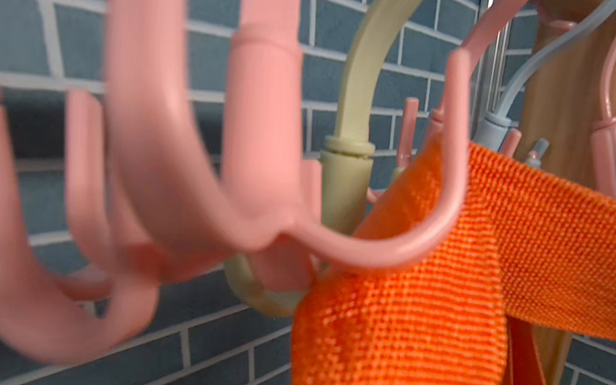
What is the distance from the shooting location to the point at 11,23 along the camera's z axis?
25.1 centimetres

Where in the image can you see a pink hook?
[390, 250]

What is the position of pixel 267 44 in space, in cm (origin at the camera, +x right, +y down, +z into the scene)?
(-0.6, -2.2, 7.1)

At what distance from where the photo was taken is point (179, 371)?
34.4 cm

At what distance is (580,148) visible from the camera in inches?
6.63

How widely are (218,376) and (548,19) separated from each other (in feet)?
1.165

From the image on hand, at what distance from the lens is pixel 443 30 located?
0.491 metres

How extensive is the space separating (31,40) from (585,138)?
287mm

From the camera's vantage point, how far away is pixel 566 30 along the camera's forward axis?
6.45 inches

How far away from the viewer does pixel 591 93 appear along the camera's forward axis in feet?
0.542

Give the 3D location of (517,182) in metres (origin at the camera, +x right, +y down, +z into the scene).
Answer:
(0.047, -0.002, 0.087)

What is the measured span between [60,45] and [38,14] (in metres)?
0.015

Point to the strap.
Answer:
[396, 375]

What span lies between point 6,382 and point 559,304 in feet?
1.031

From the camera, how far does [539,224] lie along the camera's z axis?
88 millimetres

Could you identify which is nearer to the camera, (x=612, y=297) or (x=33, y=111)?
(x=612, y=297)

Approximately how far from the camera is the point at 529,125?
0.186 m
